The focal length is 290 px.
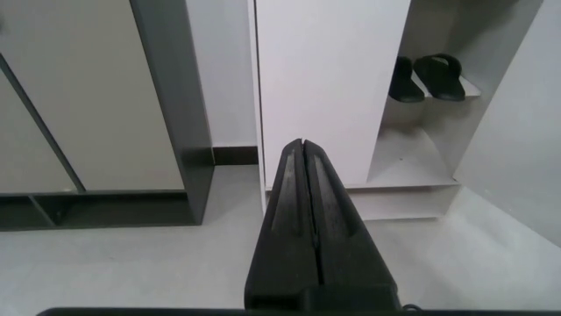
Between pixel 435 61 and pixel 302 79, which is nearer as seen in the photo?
pixel 302 79

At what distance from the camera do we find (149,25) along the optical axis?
0.466 metres

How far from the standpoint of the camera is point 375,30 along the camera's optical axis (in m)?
0.455

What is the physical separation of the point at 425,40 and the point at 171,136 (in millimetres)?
631

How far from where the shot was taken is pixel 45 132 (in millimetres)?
558

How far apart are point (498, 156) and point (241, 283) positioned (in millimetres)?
592

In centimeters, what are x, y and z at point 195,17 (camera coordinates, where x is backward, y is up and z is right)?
(-67.5, 33.4, -18.7)

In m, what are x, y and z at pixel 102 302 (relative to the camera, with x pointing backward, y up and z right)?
(-0.615, -0.298, -0.369)

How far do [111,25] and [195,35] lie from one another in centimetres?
28.4

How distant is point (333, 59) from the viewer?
0.481 metres

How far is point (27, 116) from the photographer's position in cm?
53.7

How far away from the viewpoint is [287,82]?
504 millimetres

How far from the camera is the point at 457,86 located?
22.96 inches

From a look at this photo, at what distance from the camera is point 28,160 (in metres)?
0.604

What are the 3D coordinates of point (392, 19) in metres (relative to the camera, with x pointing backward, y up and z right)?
(-0.446, 0.218, 0.178)

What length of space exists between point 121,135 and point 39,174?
0.756 feet

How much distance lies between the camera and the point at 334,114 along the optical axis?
54.8 centimetres

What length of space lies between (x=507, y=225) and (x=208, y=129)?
0.841 metres

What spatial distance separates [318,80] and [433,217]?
0.474m

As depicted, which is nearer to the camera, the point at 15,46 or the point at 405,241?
the point at 15,46

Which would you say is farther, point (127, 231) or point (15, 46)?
point (127, 231)
